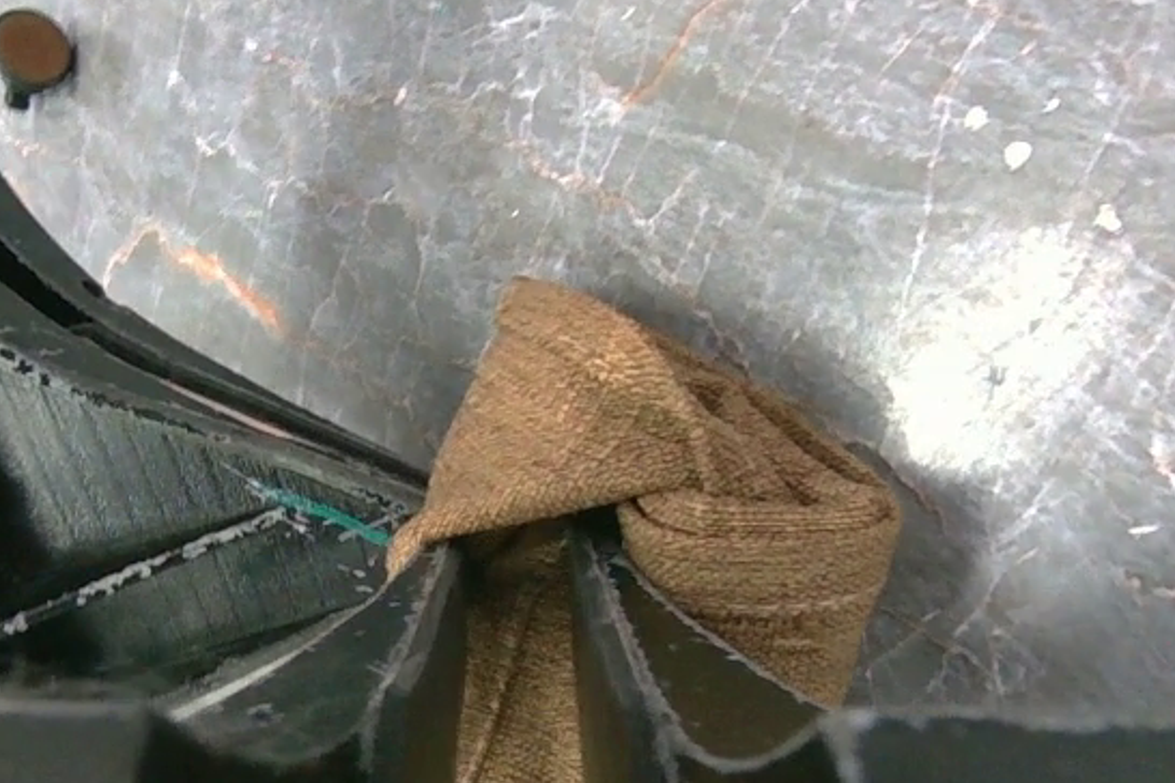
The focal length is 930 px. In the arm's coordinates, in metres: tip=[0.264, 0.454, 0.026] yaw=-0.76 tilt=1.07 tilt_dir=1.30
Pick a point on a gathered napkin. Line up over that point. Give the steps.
Gathered napkin: pixel (605, 422)
Going straight down, the gripper lands at: (519, 542)
Offset right in the picture ≈ 0.025 m
Offset up in the picture ≈ 0.018 m
Picture right, in the arm's axes = (cos(yaw), sin(yaw)) = (cos(-0.76), sin(-0.76)) = (0.725, -0.689)
Picture up, in the arm's axes = (-sin(yaw), cos(yaw)) = (0.689, 0.725)
Move = offset right * picture right + offset up * picture up = 0.025 * (0.725, -0.689) + 0.018 * (0.689, 0.725) = (0.031, -0.004) m
Goal = tip + move = (0.264, 0.454) + (0.031, -0.004) = (0.295, 0.450) m
Distance to move = sqrt(0.031^2 + (-0.004)^2) = 0.031 m
Lined up before moving (within 0.02 m)? 0.031 >= 0.02, so no
